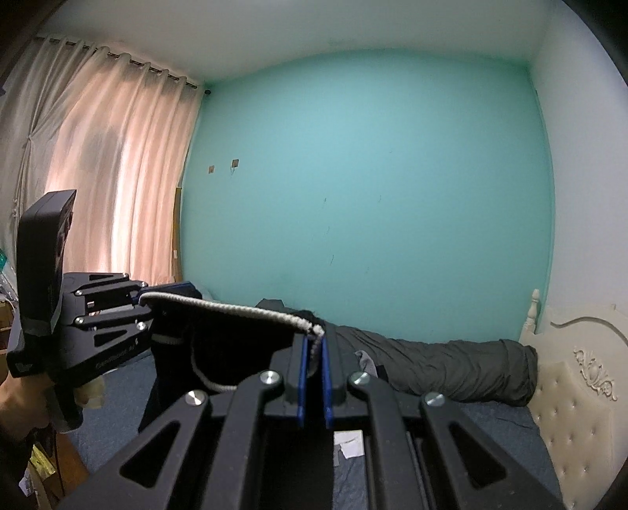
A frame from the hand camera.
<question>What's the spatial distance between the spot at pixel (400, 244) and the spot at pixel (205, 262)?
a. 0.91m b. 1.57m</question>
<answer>b. 1.57m</answer>
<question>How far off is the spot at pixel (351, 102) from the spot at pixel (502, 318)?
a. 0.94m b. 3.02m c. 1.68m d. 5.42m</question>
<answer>c. 1.68m</answer>
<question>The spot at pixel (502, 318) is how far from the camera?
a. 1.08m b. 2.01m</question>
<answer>a. 1.08m</answer>
